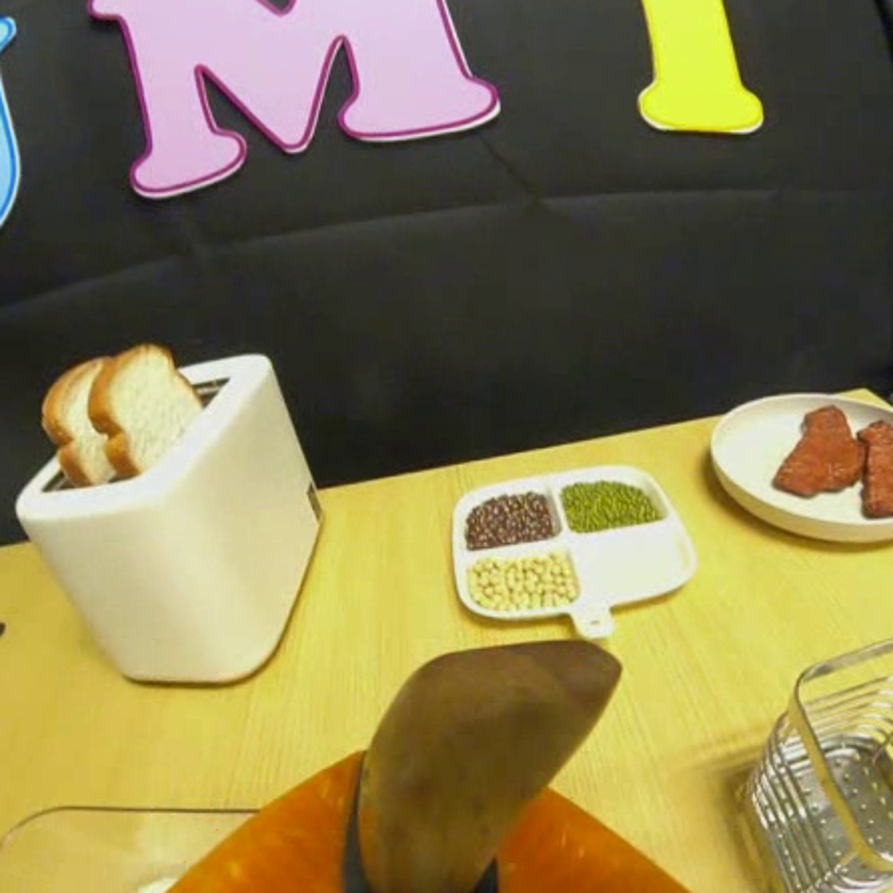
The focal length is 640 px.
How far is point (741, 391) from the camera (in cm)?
72.2
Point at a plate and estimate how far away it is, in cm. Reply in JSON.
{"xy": [627, 559], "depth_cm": 40.1}
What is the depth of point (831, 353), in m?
0.722
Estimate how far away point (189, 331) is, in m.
0.578
